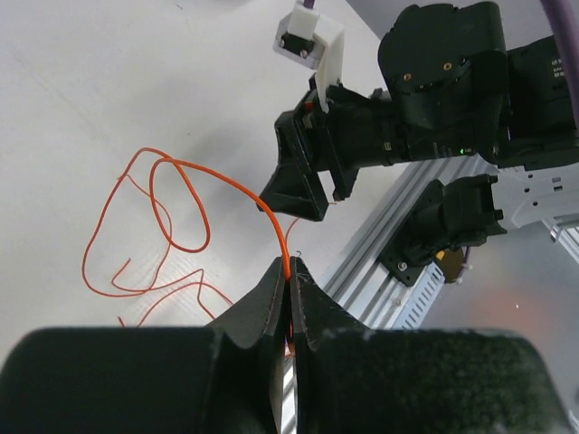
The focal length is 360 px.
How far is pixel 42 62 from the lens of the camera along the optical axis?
0.413 m

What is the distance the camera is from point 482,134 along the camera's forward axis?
0.794 ft

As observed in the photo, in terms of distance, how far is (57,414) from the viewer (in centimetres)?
2.9

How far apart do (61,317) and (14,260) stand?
74mm

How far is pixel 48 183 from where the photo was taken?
1.257 feet

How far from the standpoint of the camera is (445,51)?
205 mm

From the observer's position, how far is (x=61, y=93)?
0.413 metres

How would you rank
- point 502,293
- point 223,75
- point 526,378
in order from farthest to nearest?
point 502,293
point 223,75
point 526,378

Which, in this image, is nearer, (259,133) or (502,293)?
(259,133)

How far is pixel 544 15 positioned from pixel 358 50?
0.946ft

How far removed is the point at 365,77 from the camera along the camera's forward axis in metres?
0.623

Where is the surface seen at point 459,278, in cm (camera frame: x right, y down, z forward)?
(27.8, 9.2, 58.7)

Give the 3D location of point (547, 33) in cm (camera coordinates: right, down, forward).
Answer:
(41.0, -30.4, 56.3)

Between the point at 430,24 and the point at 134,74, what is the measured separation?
382mm

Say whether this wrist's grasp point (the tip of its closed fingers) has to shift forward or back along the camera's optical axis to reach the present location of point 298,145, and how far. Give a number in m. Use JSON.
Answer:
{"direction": "forward", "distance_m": 0.129}

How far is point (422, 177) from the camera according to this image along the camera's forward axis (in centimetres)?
61.6

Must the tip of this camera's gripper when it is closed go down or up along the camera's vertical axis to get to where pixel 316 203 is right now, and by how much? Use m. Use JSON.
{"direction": "up", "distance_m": 0.034}

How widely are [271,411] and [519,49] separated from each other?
0.960 feet

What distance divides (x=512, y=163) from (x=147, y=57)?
0.448 m

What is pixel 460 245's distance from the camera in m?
0.486

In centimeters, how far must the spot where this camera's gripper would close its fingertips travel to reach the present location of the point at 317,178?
17.1

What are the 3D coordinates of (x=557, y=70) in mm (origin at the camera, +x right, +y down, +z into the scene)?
(173, -99, 229)

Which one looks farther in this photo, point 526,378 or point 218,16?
point 218,16

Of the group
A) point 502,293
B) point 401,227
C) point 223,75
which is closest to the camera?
point 223,75

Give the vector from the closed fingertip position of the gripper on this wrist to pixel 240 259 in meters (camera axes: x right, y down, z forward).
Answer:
(-0.064, 0.029, 0.299)

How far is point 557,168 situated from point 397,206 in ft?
0.733

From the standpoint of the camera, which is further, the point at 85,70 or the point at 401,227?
the point at 401,227
